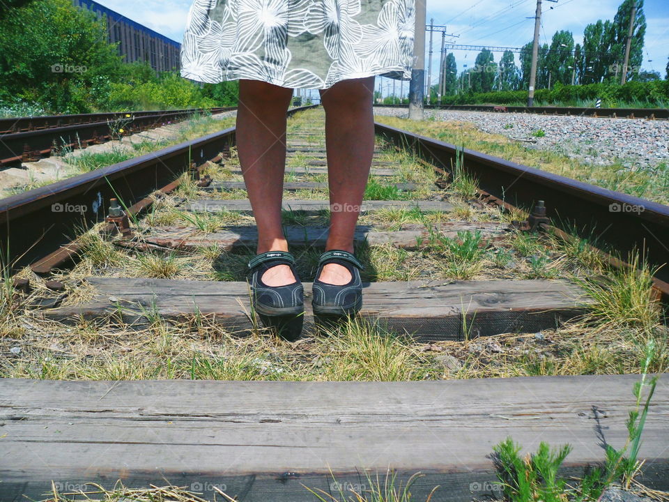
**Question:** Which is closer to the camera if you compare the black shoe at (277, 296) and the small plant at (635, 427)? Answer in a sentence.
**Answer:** The small plant sits closer.

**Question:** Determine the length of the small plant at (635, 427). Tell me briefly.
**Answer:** Probably 0.24 meters.

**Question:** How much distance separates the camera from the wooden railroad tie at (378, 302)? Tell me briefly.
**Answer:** Maybe 1.72 meters.

